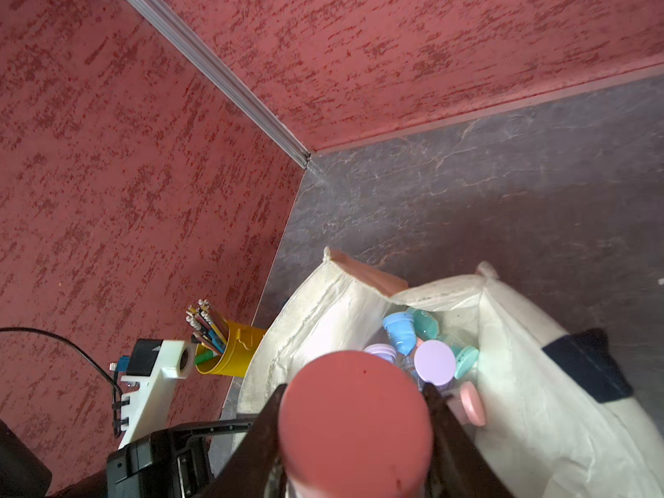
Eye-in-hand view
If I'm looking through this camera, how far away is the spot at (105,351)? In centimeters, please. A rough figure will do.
That's 52 cm.
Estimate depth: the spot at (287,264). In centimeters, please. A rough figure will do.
It's about 68 cm away.
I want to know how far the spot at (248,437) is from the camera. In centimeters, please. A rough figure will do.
It's about 7 cm away.
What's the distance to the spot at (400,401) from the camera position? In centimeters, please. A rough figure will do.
Roughly 8 cm from the viewpoint.
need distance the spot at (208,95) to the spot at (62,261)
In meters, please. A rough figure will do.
Close to 0.41 m.
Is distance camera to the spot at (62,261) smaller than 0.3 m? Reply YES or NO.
NO
